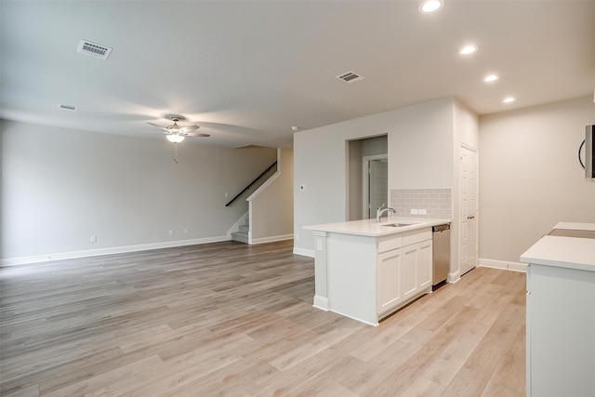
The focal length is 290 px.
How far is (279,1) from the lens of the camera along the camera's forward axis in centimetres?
210

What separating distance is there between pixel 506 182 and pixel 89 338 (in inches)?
245

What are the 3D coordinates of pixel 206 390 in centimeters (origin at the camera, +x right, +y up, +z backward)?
(-61, -130, -194)

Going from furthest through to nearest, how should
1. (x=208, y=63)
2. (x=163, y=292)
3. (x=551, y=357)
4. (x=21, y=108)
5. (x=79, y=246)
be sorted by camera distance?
1. (x=79, y=246)
2. (x=21, y=108)
3. (x=163, y=292)
4. (x=208, y=63)
5. (x=551, y=357)

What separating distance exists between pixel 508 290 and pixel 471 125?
2.68 meters

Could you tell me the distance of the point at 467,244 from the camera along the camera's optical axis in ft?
15.5

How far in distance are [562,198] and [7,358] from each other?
7001 mm

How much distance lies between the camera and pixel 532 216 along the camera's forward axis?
4723 millimetres

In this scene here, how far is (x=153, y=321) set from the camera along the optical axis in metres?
3.05

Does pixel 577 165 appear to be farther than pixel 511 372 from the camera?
Yes

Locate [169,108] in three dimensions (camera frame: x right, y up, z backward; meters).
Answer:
(-2.06, 1.45, -4.60)

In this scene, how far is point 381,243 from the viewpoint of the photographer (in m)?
2.88

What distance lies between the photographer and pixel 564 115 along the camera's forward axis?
14.5ft

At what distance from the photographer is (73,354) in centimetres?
243

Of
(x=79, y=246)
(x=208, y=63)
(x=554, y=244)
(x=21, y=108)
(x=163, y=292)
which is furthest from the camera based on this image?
(x=79, y=246)

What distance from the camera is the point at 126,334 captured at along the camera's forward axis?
2.77m

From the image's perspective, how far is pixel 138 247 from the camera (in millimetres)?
7047

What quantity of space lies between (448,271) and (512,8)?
3.30 meters

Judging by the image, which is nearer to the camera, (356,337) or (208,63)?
(356,337)

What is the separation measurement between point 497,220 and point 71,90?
22.8ft

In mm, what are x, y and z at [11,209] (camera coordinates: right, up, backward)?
(-5567, -217, -5562)

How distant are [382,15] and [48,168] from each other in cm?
697

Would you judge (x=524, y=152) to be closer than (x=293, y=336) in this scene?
No
